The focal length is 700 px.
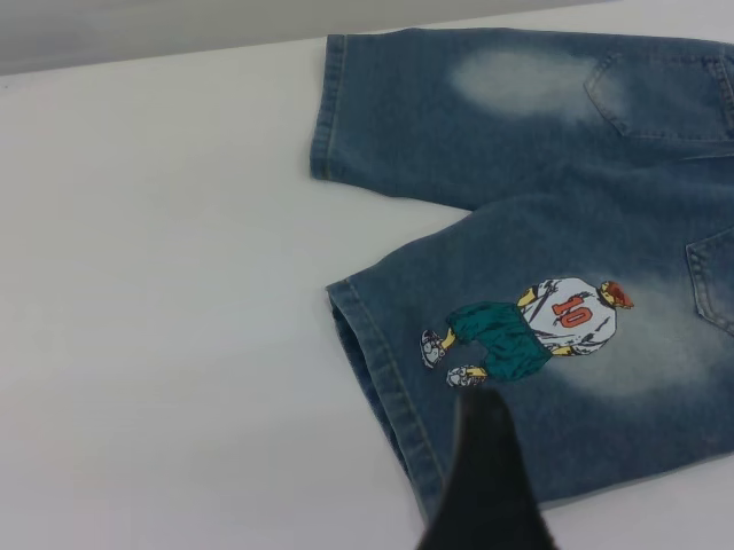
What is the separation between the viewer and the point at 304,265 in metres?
0.537

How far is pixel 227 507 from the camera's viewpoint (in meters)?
0.431

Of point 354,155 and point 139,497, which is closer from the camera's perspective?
point 139,497

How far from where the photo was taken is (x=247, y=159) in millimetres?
604

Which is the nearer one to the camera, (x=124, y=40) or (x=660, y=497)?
(x=660, y=497)

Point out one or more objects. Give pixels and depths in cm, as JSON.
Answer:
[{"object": "printed leg", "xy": [540, 345], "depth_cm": 48.8}]

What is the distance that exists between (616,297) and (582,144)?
0.161 metres

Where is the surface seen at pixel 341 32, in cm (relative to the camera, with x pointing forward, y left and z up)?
(75.4, 3.6, 26.8)

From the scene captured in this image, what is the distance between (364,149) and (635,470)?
332 mm

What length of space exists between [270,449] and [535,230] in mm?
258

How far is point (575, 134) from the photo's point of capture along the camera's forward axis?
615mm

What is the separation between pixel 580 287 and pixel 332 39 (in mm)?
359

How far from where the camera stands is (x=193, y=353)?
19.33 inches

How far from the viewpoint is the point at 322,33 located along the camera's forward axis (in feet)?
2.462

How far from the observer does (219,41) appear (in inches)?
28.76

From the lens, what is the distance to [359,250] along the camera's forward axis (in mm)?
547

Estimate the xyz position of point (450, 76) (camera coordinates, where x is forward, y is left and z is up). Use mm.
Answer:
(658, -70, 193)
